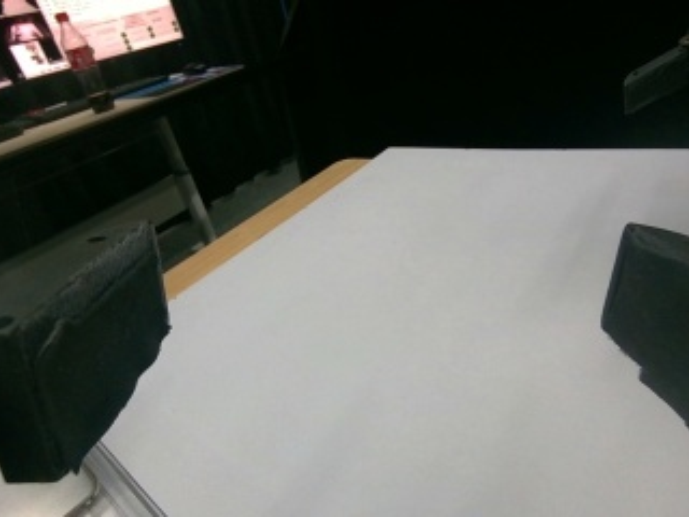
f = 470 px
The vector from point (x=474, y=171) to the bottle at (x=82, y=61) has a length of four feet.
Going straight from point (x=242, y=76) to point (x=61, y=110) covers two feet.
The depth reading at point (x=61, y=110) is four feet.
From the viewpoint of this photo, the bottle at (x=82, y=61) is four feet away.
